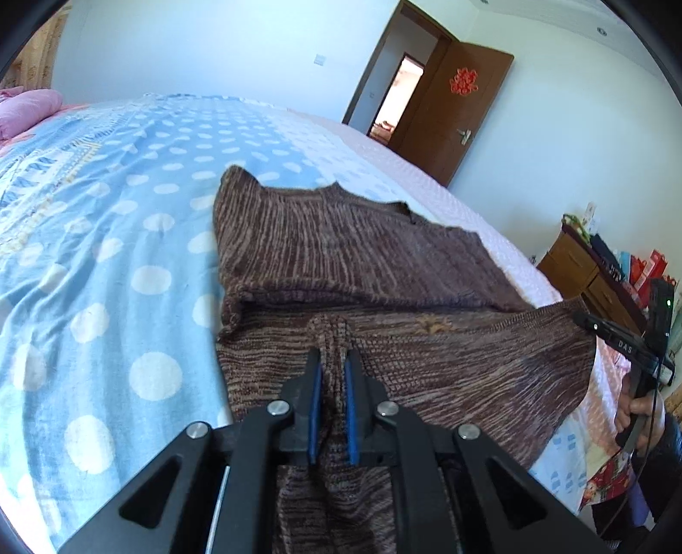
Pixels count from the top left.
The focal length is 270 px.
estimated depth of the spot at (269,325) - 153 mm
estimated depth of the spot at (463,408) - 149 mm
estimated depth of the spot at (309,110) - 1948 mm
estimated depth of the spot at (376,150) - 862 mm
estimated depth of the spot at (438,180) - 2306 mm
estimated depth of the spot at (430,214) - 481 mm
